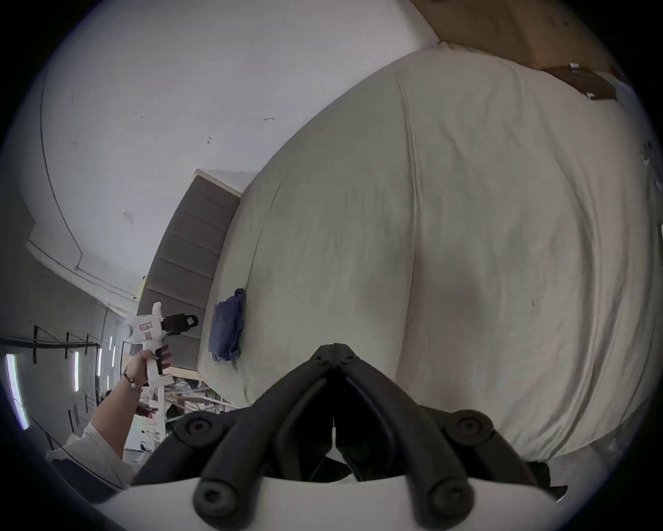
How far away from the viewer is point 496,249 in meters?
0.161

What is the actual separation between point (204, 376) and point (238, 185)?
1171 millimetres

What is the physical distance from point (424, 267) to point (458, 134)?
9.31 inches

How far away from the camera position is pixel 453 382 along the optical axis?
0.147 metres

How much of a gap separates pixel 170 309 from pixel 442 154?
3.650 feet

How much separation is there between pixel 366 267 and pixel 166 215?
1.982 meters

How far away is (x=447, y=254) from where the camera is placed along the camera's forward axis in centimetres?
20.1

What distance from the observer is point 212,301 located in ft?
2.620

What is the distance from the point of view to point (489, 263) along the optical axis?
163 millimetres

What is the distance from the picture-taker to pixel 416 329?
19.6cm

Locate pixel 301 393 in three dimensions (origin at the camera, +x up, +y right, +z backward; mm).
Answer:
(-50, -12, -66)

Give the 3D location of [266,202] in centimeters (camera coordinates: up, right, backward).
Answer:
(24.4, -25.3, -70.8)

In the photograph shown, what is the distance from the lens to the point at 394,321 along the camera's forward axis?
0.716ft

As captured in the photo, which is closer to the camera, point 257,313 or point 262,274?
point 257,313

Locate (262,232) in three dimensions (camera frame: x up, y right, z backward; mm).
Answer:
(107, -224, -608)

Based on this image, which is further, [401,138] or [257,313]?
[257,313]

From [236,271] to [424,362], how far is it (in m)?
0.673

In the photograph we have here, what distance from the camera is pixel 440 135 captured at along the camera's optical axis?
254mm

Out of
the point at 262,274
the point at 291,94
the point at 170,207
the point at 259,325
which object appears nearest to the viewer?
the point at 259,325

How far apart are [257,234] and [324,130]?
44.6cm

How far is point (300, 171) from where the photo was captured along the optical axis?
1.932 ft

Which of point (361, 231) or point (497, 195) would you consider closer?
point (497, 195)

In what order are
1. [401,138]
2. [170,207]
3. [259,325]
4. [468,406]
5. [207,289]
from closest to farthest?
1. [468,406]
2. [401,138]
3. [259,325]
4. [207,289]
5. [170,207]
